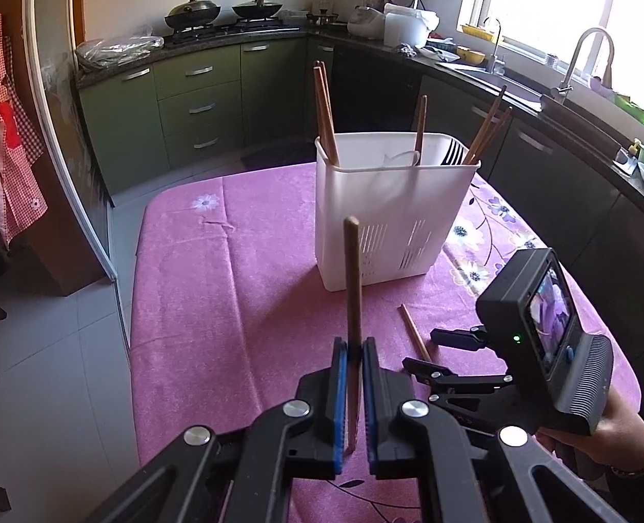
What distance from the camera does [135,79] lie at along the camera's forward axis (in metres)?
1.15

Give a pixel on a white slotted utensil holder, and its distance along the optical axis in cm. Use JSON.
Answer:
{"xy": [387, 221], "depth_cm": 27.8}

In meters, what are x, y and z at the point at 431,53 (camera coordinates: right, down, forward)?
(0.428, -0.868, 1.041)

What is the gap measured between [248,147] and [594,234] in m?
1.83

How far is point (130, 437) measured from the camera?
0.79 metres

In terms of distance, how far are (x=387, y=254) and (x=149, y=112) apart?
159.9 cm

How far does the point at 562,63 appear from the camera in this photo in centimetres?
91.4

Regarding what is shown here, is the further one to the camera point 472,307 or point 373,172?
point 472,307

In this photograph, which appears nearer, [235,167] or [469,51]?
[469,51]

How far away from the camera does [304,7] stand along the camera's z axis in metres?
1.73

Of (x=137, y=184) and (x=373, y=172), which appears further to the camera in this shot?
(x=137, y=184)

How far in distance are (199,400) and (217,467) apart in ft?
0.73

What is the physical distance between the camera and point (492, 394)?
180mm

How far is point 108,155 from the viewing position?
4.411 feet

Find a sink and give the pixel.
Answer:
[510,83]

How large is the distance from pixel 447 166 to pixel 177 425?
0.33m

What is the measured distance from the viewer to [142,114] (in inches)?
51.74

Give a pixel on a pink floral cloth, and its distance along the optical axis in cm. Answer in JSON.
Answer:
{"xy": [202, 324], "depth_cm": 30.9}

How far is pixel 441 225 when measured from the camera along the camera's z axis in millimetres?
301

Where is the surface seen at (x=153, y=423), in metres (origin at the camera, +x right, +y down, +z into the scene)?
(-0.159, 0.146, 0.233)

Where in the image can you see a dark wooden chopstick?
(352, 288)
